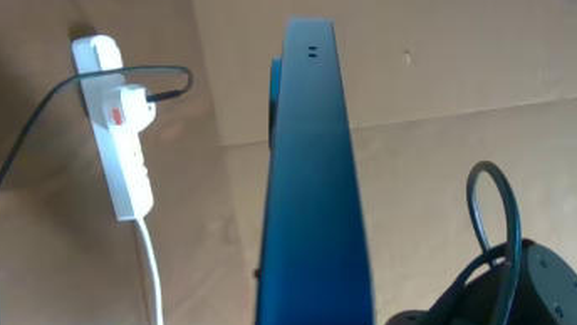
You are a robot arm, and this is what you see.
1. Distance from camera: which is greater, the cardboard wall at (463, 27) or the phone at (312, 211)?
The cardboard wall, by depth.
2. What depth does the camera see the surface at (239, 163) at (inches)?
Looks like 41 in.
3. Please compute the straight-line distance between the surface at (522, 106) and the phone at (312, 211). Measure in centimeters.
Around 93 cm.
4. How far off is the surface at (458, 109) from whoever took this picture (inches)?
Around 37 in.
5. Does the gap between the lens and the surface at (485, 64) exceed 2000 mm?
Nope
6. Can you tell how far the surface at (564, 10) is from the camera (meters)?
About 0.87 m.
